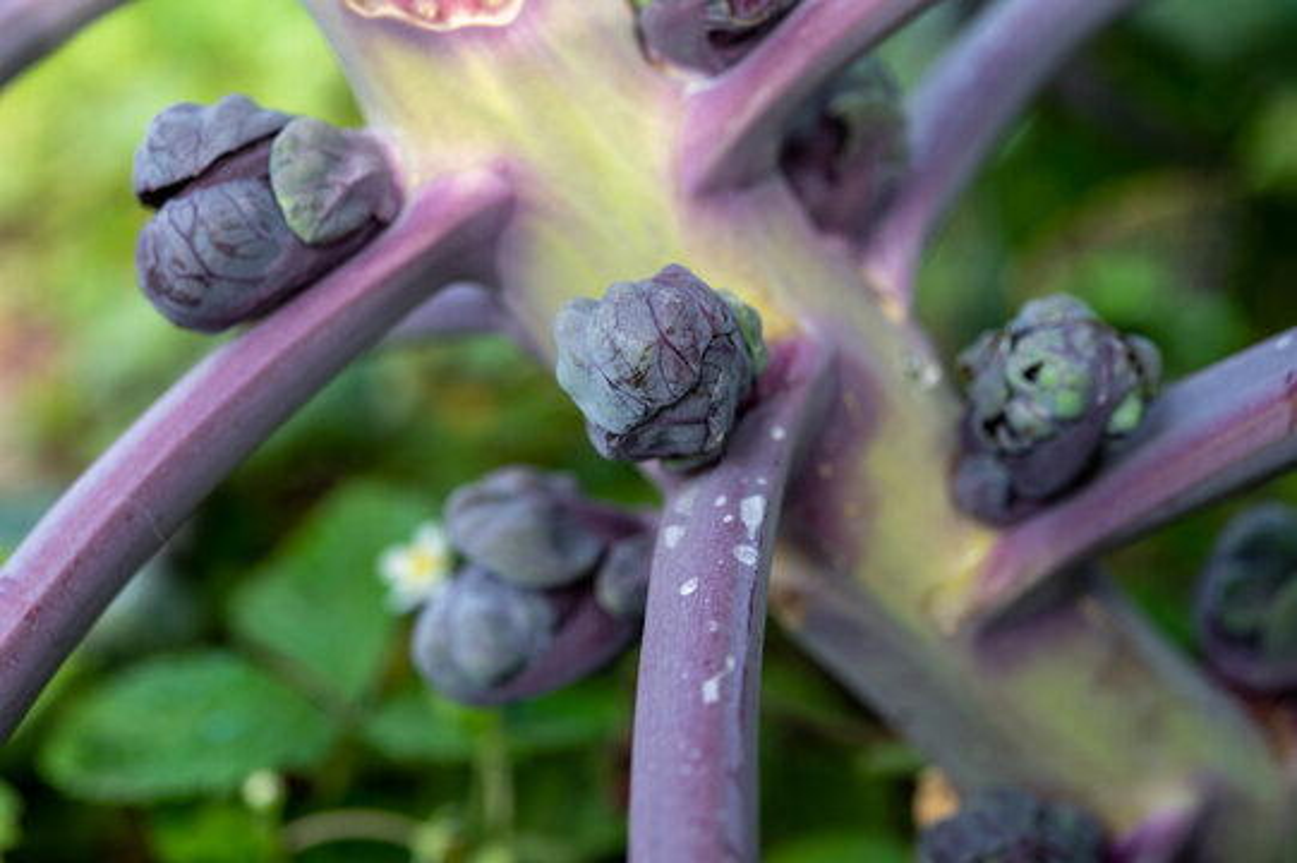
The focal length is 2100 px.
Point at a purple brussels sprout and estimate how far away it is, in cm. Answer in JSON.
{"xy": [250, 207], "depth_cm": 24.7}
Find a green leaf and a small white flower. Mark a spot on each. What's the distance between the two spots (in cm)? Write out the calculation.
Green leaf: at (181, 732), depth ≈ 35.7 cm
Small white flower: at (415, 566), depth ≈ 37.7 cm
Gap across the image ≈ 4.6 cm
Depth gap = 37.7 - 35.7 = 2.0 cm
Total distance = √(gap across the image² + depth gap²) = √(4.6² + 2.0²) = 5.0 cm
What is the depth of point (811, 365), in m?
0.26
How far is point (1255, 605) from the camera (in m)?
0.30
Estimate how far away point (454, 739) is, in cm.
35.6
